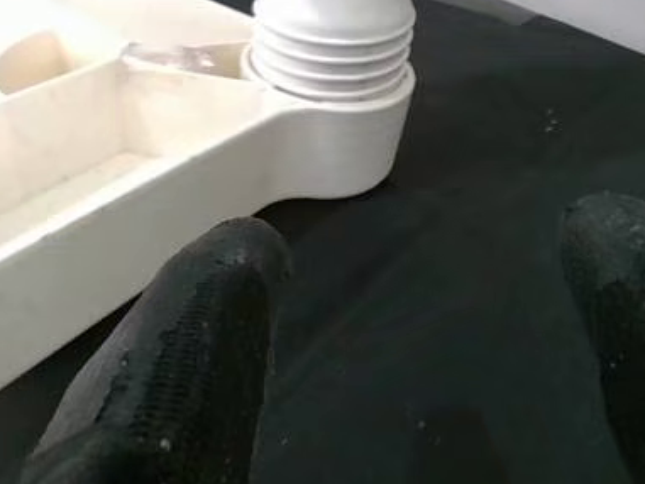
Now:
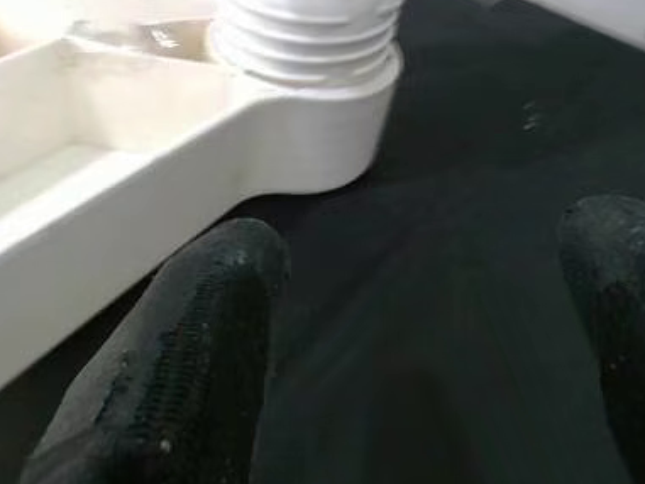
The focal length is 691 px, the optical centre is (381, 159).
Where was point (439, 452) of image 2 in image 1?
[441, 421]
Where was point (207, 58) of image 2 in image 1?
[242, 76]
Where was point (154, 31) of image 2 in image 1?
[197, 52]
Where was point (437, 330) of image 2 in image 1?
[446, 317]
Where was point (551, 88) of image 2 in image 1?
[571, 102]
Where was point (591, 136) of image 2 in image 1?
[608, 146]
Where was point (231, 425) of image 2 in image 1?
on the gripper
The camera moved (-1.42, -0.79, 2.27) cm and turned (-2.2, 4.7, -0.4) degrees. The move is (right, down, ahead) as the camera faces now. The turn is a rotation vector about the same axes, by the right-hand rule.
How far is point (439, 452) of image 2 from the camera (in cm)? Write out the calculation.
In image 1: (441, 421)
Lens distortion: small
Without the rotation = (441, 421) rotated by (2.2, -4.7, 0.4) degrees = (382, 390)
Disparity in y = 390 - 452 = -62 px
Pixels from centre = 390 - 159 = 231 px
Depth = (focal length · move down - pixels from centre · move ahead) / disparity = (691 · (-0.79) - 231 · 2.27) / (-62) = (-545.89 - 524.37) / (-62) = -1070.26 / (-62) = 17.3 cm
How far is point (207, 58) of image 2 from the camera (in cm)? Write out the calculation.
In image 1: (242, 76)
Lens distortion: small
Without the rotation = (242, 76) rotated by (2.2, -4.7, 0.4) degrees = (182, 46)
Disparity in x = 182 - 207 = -25 px
Pixels from centre = 182 - 381 = -199 px
Depth = (focal length · move right - pixels from centre · move ahead) / disparity = (691 · (-1.42) - (-199) · 2.27) / (-25) = (-981.22 - (-451.73)) / (-25) = -529.49 / (-25) = 21.2 cm
